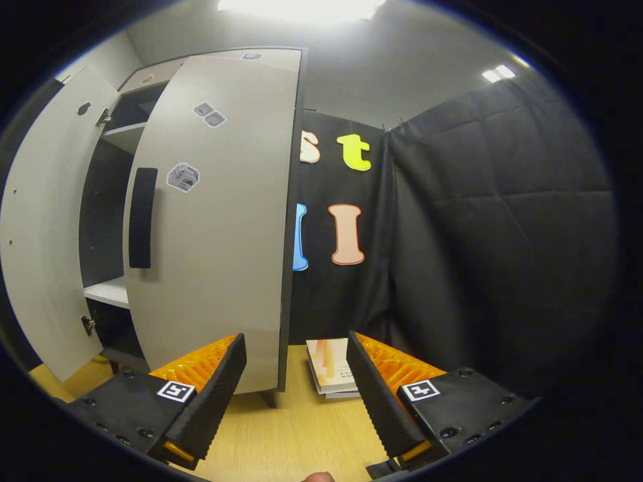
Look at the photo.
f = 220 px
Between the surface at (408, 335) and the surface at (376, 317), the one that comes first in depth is the surface at (408, 335).
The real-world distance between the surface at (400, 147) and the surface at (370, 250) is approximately 673mm.
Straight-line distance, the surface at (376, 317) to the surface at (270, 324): 832mm.
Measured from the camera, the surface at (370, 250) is 1045mm away.
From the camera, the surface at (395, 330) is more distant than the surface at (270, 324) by 616mm.
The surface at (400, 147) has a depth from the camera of 1031mm.
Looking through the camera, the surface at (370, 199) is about 1065mm away.
